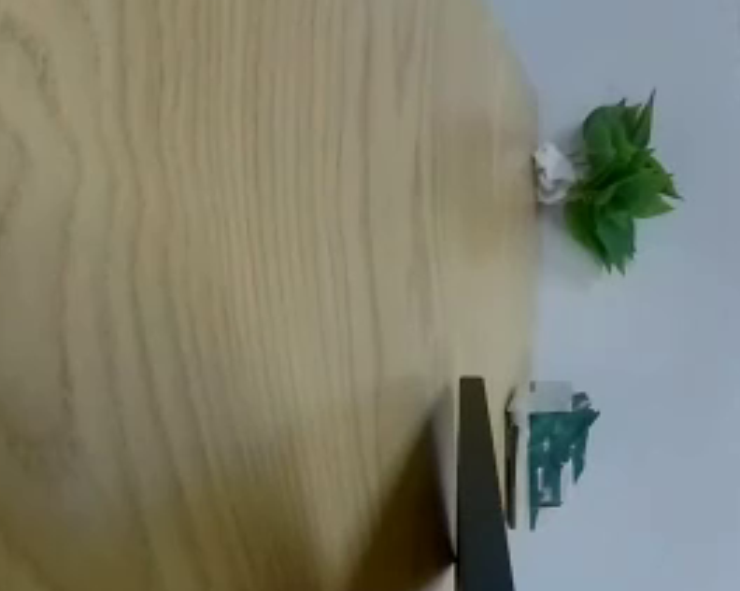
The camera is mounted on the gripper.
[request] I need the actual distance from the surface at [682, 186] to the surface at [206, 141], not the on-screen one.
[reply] The distance of the surface at [682, 186] from the surface at [206, 141] is about 53.8cm.
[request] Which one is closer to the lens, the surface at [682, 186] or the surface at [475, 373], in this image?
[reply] Of the surface at [682, 186] and the surface at [475, 373], the shallower in depth is the surface at [475, 373].
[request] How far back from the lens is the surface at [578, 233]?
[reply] The surface at [578, 233] has a depth from the camera of 48.4cm.
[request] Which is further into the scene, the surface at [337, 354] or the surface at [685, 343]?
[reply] Ranking the surface at [337, 354] and the surface at [685, 343] by depth, the farther comes out as the surface at [685, 343].
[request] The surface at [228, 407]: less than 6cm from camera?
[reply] No
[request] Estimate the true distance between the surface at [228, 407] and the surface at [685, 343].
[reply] Straight-line distance, the surface at [228, 407] to the surface at [685, 343]: 53.6cm.
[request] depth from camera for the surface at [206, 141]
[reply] Looking through the camera, the surface at [206, 141] is about 11.6cm away.
